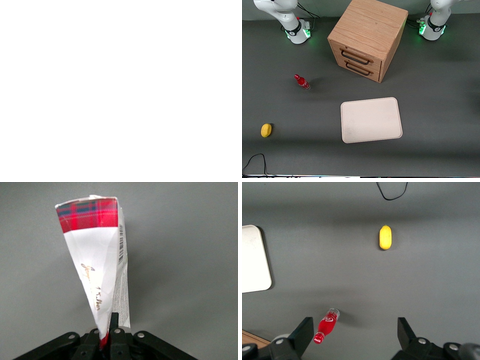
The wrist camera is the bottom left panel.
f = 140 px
The camera's distance to the red cookie box at pixel (97, 260) comes out to 10.3 cm.
Of pixel (198, 257) and pixel (128, 352), the one sitting further away is pixel (198, 257).
The camera is separated from pixel (178, 217) by 26.3 cm.
From pixel (106, 199) to the red cookie box at pixel (97, 260) it is 4.1 cm.
When pixel (219, 336) and pixel (106, 199) are compared by camera distance, the farther is pixel (219, 336).
Between pixel (29, 197) and pixel (99, 263), the one lying at greater depth is pixel (29, 197).
Pixel (219, 336) lies at a distance from pixel (178, 217) of about 30.0 cm.
